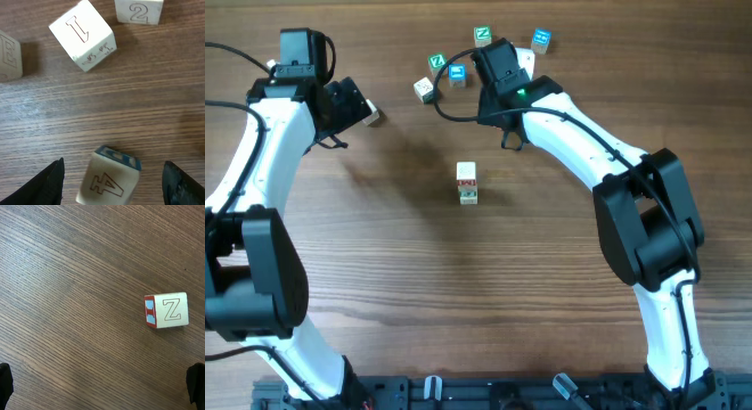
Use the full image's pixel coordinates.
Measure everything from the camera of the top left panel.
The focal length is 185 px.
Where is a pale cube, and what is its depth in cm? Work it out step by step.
Pixel: (82, 35)
Endpoints: (67, 12), (103, 59)
Size in pixels = √((103 - 67)² + (59 - 12)²) = 59 px
True size ≈ 4.0 cm
Depth = focal length · true size / size in pixels = 185 · 4.0 / 59 = 12.5 cm
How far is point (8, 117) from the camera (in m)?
0.15
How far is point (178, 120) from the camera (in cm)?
13.1
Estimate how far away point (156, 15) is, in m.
0.13
